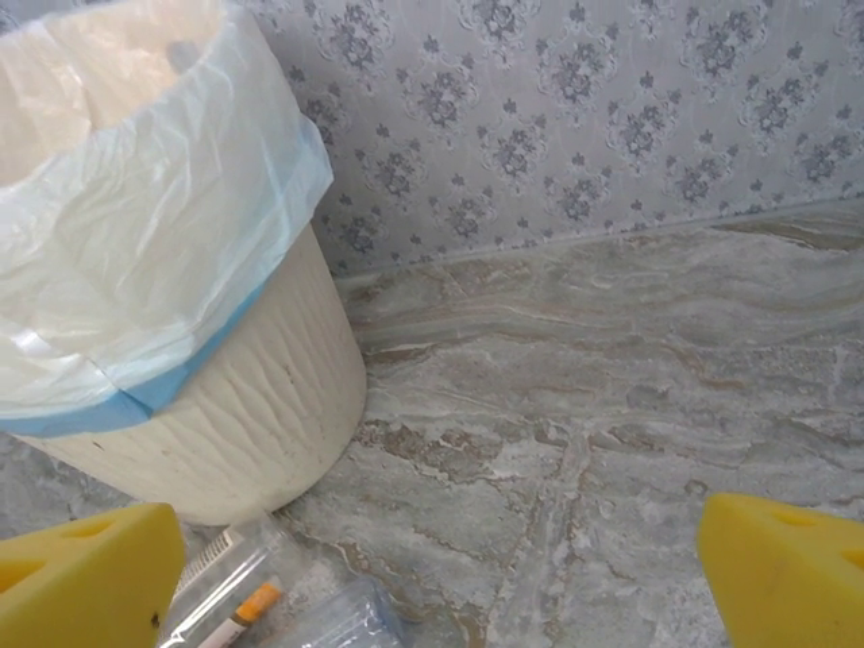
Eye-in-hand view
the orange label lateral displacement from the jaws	0.108m to the left
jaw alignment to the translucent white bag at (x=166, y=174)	0.108m to the left, 0.037m up
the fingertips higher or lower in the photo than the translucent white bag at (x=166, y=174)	Lower
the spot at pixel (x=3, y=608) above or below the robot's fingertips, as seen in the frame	Below
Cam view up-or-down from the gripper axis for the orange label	Down
